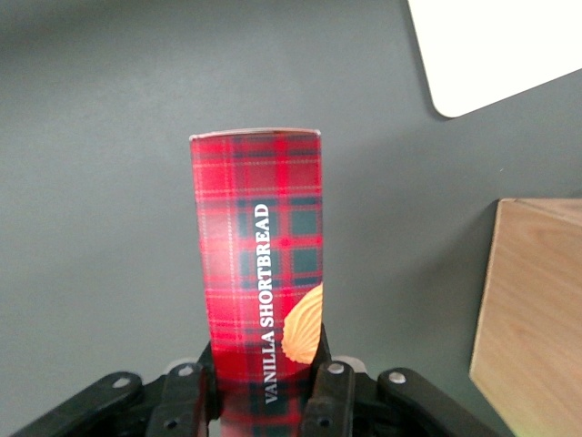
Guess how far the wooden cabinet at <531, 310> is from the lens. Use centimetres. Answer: 49.2
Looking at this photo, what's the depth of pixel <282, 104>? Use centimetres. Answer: 51.4
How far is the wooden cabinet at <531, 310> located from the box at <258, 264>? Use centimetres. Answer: 52.3
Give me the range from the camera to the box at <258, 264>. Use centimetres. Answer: 11.4
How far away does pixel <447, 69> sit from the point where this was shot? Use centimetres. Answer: 51.1
